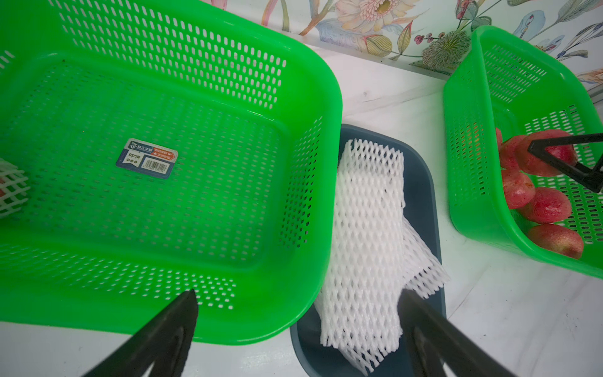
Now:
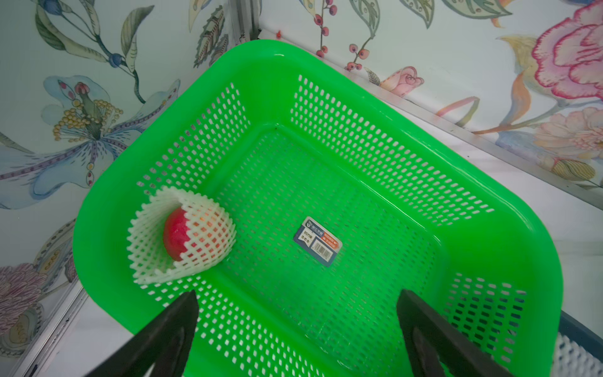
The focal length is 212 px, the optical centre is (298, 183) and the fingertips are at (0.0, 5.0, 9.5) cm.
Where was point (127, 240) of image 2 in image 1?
out of view
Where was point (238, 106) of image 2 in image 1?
out of view
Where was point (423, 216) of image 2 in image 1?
[255, 104]
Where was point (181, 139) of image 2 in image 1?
out of view
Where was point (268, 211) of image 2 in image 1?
[75, 147]
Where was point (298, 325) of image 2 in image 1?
[153, 244]
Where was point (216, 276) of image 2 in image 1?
[16, 235]
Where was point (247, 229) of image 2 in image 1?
[48, 173]
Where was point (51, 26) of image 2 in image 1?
out of view
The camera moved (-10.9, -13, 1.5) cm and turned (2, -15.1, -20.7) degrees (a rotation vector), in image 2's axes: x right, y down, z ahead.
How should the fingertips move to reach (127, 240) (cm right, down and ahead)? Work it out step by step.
In image 1: out of view, so can't triangulate
Depth ≈ 16.3 cm
Right of the camera ≈ -13.2 cm
Down from the camera ≈ 4.1 cm
Offset = (right, down, depth) - fingertips = (-13.2, 4.1, 16.3) - (0.0, 5.0, 9.5) = (-13.2, -0.9, 6.8) cm
Between the fingers? no
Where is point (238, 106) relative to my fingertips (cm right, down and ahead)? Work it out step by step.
In image 1: out of view, so can't triangulate
Depth ≈ 24.4 cm
Right of the camera ≈ -6.9 cm
Down from the camera ≈ -8.3 cm
Offset = (right, down, depth) - fingertips = (-6.9, -8.3, 24.4) - (0.0, 5.0, 9.5) = (-6.9, -13.3, 14.9) cm
Between the fingers? no
